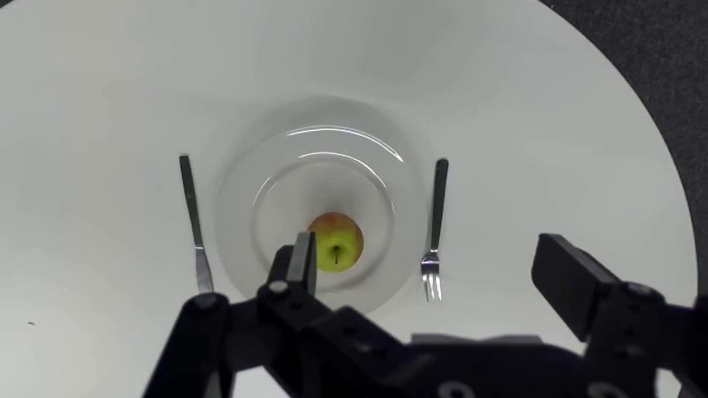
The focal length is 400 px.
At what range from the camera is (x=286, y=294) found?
4.43 inches

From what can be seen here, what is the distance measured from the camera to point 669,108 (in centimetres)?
136.3

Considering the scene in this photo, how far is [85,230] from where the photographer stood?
46.3 cm

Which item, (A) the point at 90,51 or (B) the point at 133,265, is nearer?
(A) the point at 90,51

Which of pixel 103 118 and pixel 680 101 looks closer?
pixel 103 118

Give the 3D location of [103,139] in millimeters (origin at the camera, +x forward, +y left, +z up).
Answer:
(441, 281, 66)

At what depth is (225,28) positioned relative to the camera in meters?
0.43

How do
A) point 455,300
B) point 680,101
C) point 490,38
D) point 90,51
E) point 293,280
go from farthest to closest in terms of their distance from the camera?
point 680,101 → point 455,300 → point 490,38 → point 90,51 → point 293,280

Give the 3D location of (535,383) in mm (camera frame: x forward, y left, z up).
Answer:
(78, -35, -35)

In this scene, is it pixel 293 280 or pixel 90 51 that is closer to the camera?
pixel 293 280

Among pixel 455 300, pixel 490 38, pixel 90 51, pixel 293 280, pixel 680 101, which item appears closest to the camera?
pixel 293 280

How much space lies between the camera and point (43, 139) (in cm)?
43.2

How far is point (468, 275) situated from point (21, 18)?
0.59 meters

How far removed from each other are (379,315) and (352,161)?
0.22 metres

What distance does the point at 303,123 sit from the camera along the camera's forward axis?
467 mm

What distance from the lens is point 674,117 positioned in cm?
137.3

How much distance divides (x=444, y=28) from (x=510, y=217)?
257 millimetres

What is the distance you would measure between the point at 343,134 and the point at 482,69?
185 millimetres

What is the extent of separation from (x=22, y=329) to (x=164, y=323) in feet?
0.54

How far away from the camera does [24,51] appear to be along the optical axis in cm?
40.8

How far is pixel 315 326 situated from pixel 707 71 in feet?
5.82

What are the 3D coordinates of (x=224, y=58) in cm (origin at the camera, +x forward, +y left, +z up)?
(43.8, 14.3, 15.5)

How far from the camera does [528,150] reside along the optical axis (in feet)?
1.70
